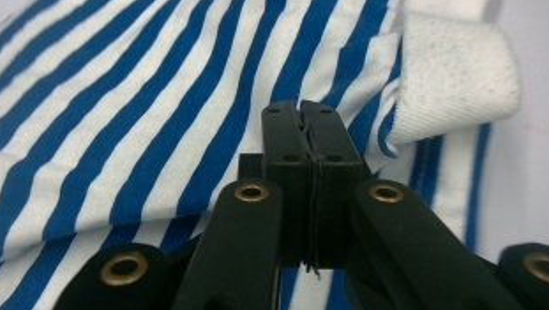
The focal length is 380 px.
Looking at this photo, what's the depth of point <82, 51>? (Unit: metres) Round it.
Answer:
0.18 metres.
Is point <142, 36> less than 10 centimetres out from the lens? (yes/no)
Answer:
No.
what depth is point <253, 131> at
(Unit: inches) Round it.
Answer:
6 inches.
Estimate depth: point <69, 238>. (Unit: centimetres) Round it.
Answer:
13 centimetres.
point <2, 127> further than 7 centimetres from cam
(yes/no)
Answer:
Yes.
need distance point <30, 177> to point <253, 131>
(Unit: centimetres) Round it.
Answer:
9 centimetres.
